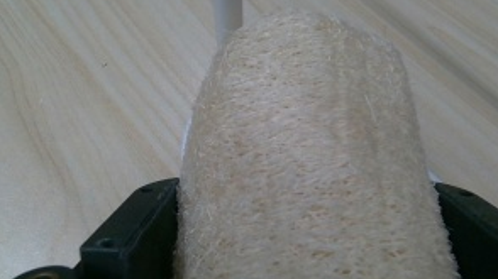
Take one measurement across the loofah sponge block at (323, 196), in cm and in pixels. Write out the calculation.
Real span ≈ 5.8 cm
Endpoints: (180, 196), (434, 196)
Span in pixels = 434 - 180 = 254 px
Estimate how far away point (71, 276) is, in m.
0.06
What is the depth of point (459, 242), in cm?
7.9
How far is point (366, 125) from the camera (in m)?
0.08
